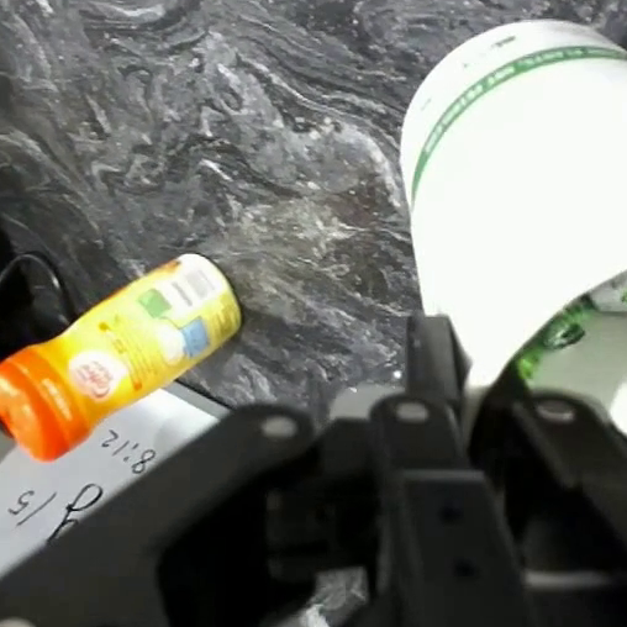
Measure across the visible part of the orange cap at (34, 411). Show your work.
Physical size ≈ 6.9 cm
Edges: (8, 357), (57, 457)
Size in pixels = √((57 - 8)² + (457 - 357)²) = 111 px
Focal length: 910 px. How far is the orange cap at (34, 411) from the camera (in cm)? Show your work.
Distance from the camera = focal length · physical size / size in pixels = 910 · 6.9 / 111 = 56.6 cm
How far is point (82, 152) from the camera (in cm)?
71.4
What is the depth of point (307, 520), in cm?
12.0
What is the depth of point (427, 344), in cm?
15.3
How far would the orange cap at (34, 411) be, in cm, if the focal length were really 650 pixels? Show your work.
Distance from the camera = focal length · physical size / size in pixels = 650 · 6.9 / 111 = 40.4 cm
